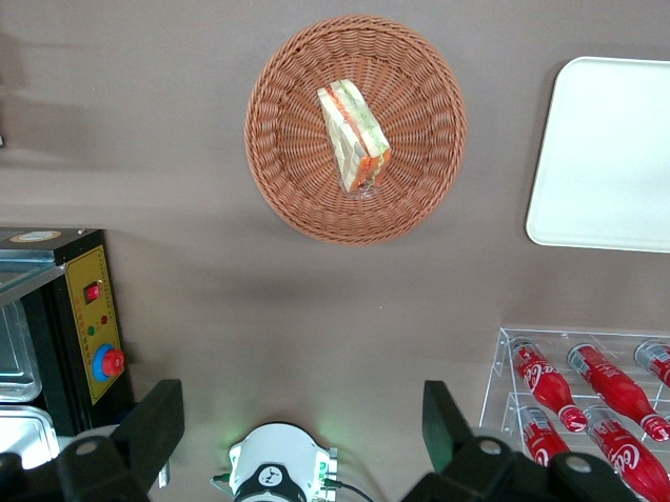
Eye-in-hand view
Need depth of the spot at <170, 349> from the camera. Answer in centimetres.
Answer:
Roughly 71.0cm
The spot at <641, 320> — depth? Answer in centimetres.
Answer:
Roughly 66.8cm
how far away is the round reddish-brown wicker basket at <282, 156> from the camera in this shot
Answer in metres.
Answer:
Roughly 0.594m
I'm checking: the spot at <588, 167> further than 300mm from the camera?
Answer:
Yep
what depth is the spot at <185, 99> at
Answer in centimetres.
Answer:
Roughly 58.5cm
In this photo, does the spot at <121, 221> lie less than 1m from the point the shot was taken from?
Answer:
Yep
